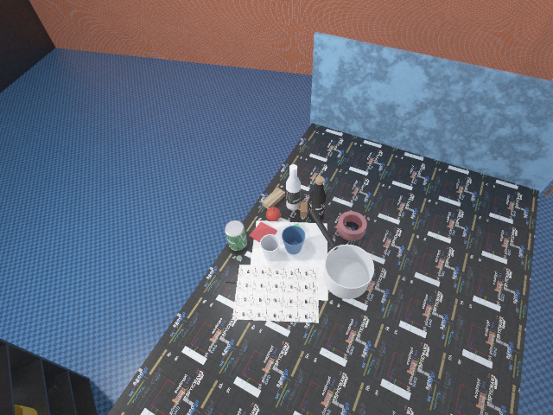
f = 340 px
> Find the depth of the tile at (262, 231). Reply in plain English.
The distance from the camera to the tile at (262, 231) is 4.6 ft.
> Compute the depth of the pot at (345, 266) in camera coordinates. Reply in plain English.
The image puts the pot at (345, 266) at a depth of 4.2 ft.
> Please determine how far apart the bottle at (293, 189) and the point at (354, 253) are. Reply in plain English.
The distance of the bottle at (293, 189) from the point at (354, 253) is about 1.1 ft.
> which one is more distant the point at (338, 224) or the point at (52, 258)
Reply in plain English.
Seen from the camera, of the point at (338, 224) and the point at (52, 258) the further one is the point at (52, 258).
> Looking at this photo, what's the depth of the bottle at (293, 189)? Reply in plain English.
The bottle at (293, 189) appears at a camera distance of 4.4 ft.
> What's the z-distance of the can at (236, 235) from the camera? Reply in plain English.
The depth of the can at (236, 235) is 4.2 ft.
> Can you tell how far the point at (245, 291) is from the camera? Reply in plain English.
The point at (245, 291) appears at a camera distance of 4.1 ft.
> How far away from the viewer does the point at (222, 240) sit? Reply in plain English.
The estimated depth of the point at (222, 240) from the camera is 7.6 ft.
